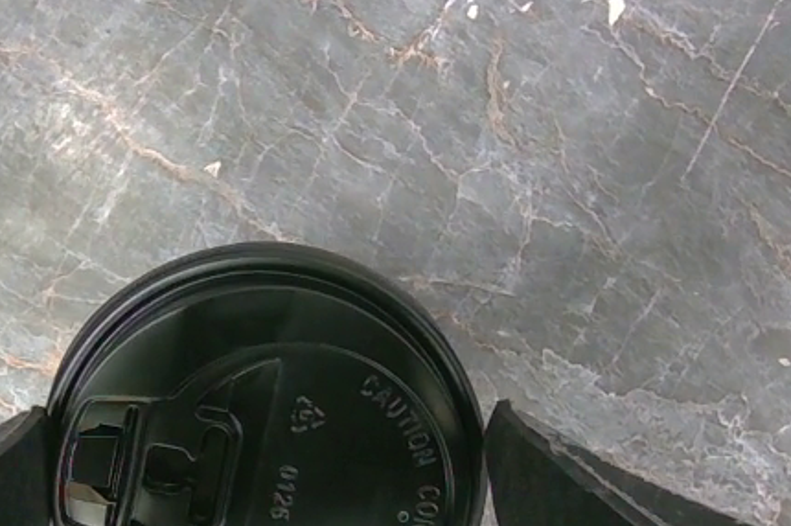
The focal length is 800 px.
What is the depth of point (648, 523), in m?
0.090
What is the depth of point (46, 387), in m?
0.251
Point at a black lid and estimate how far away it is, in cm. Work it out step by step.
Location: (269, 501)
Opposite edges: (58, 465), (481, 459)
Apparent span = √((481 − 58)² + (465 − 459)²) = 423 px
Actual span ≈ 7.9 cm
Distance = focal length × actual span ÷ apparent span = 800 × 7.9 ÷ 423 = 14.9 cm
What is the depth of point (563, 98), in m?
0.238
